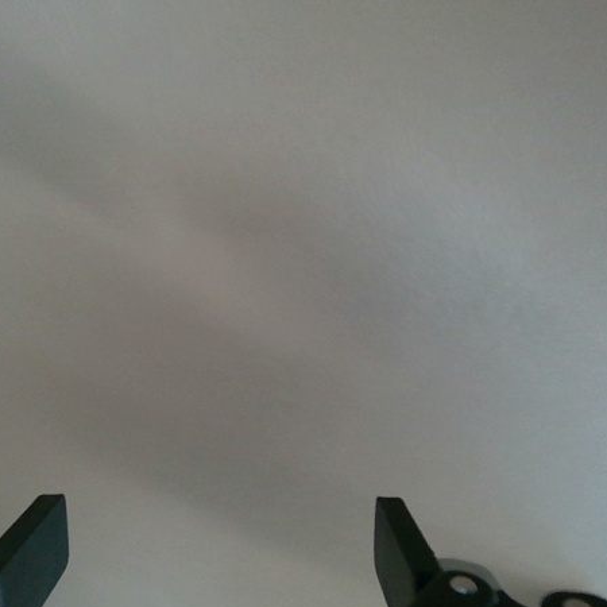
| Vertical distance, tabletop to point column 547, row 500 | 0.0 cm |
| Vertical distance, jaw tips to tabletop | 17.5 cm |
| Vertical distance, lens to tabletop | 29.6 cm |
